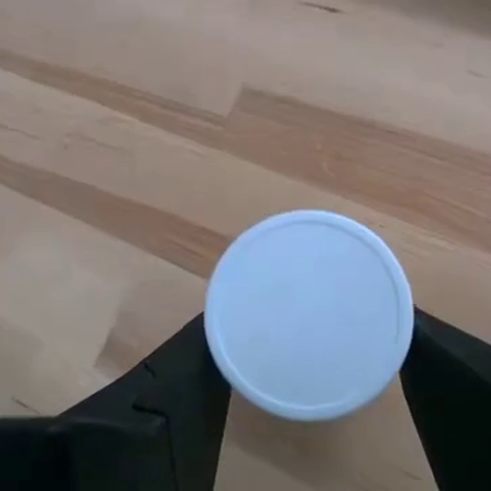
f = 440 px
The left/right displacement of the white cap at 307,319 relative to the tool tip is 0.5 centimetres left.
